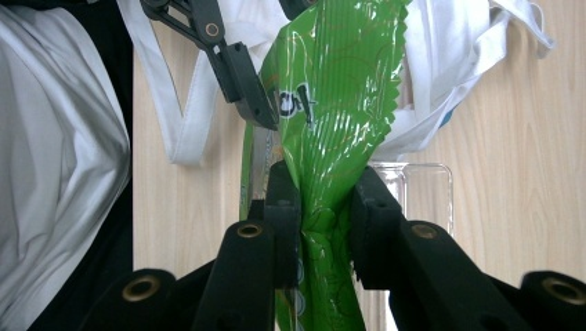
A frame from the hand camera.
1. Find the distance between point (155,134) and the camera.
~12.1 inches
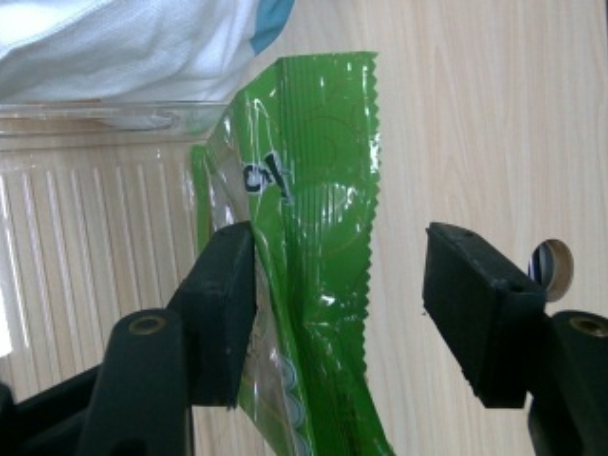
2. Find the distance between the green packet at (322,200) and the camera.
~3.0 inches
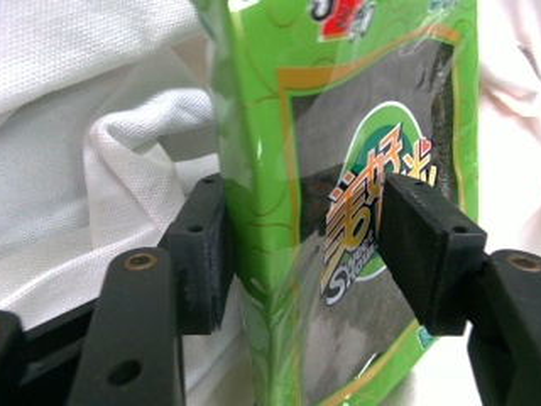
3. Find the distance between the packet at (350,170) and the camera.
~3.3 inches
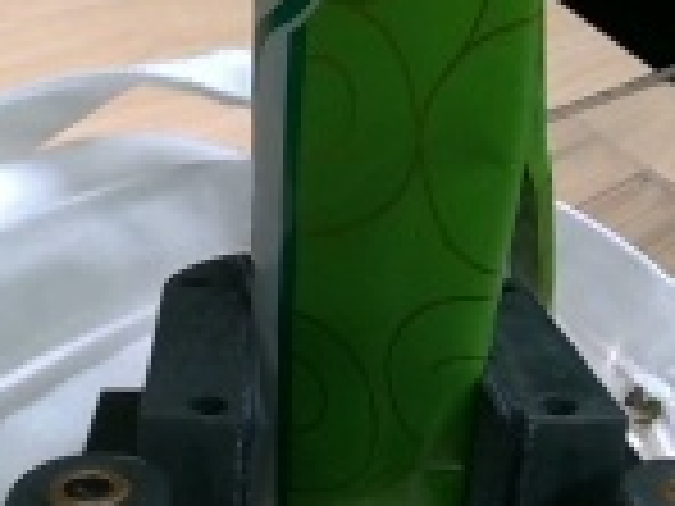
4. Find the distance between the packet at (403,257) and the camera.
~3.3 inches
